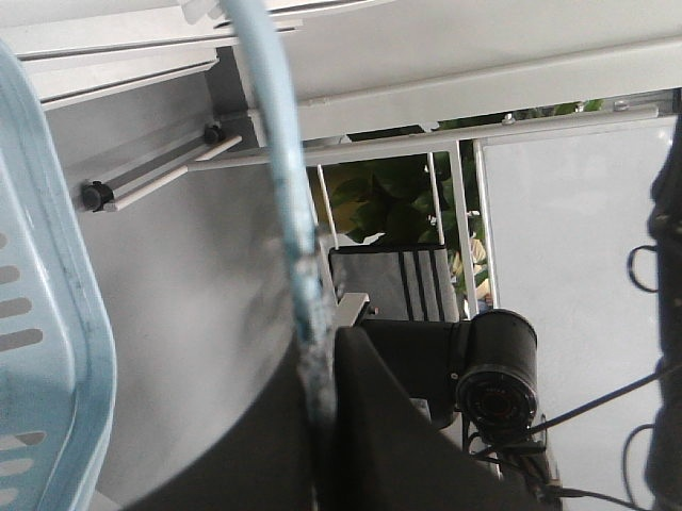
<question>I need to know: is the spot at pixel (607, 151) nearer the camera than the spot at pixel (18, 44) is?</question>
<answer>No.</answer>
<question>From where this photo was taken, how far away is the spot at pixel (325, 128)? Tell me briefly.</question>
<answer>Looks like 4.7ft.</answer>
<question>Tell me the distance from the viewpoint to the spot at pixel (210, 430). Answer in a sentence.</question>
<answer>The camera is 4.9ft from the spot at pixel (210, 430).</answer>
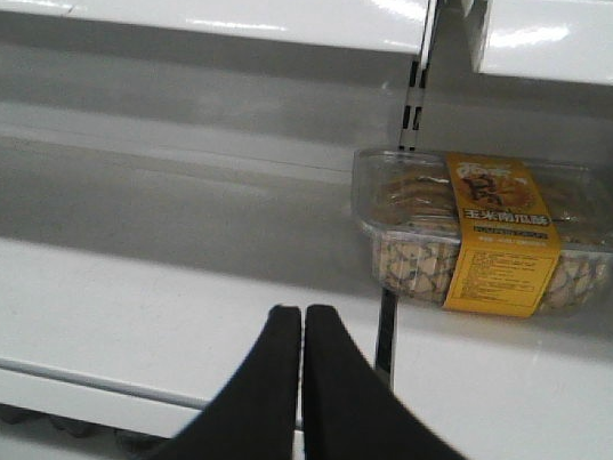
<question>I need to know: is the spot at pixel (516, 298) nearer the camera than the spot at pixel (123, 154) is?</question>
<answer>Yes.</answer>
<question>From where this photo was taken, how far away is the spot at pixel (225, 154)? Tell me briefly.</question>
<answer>Looks like 2.3ft.</answer>
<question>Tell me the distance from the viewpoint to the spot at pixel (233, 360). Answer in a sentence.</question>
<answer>The camera is 1.5ft from the spot at pixel (233, 360).</answer>
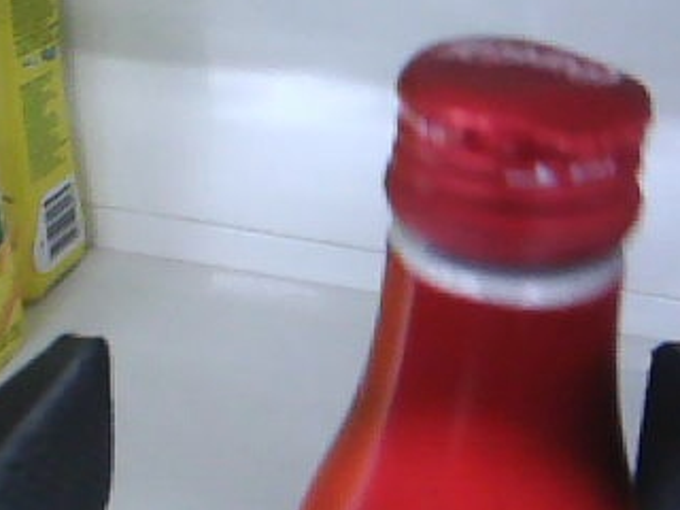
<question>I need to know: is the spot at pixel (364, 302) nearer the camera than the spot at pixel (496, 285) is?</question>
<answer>No.</answer>
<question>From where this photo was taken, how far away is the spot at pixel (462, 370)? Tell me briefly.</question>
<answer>Looks like 0.4ft.</answer>
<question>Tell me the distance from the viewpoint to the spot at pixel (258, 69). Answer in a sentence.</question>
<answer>The camera is 1.3ft from the spot at pixel (258, 69).</answer>
